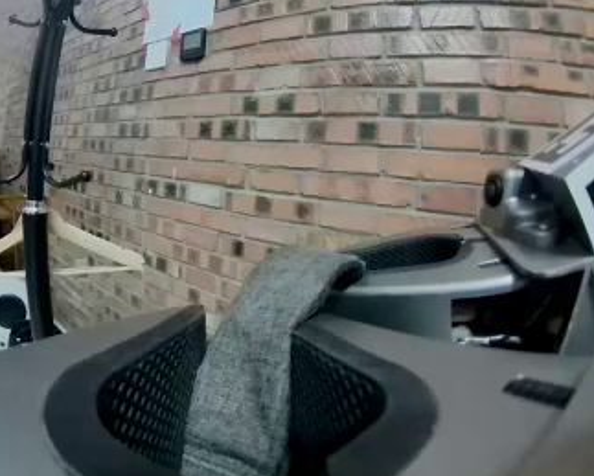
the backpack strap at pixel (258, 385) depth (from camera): 10.4 centimetres
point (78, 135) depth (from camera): 84.0 centimetres
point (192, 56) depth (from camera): 59.8 centimetres
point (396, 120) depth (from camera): 50.6 centimetres
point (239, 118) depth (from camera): 60.6 centimetres
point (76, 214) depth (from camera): 91.4 centimetres
